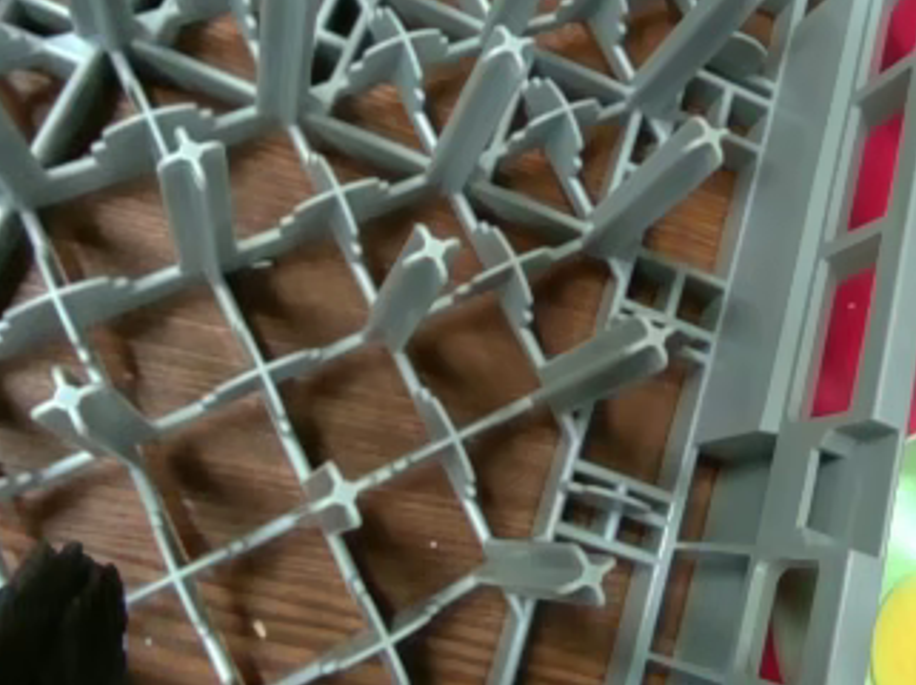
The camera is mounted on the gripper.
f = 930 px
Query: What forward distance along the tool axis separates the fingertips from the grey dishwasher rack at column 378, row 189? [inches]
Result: Roughly 7.0 in.
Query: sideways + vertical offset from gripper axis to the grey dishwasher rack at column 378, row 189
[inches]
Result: Move the gripper 2.2 in to the left and 0.9 in down.
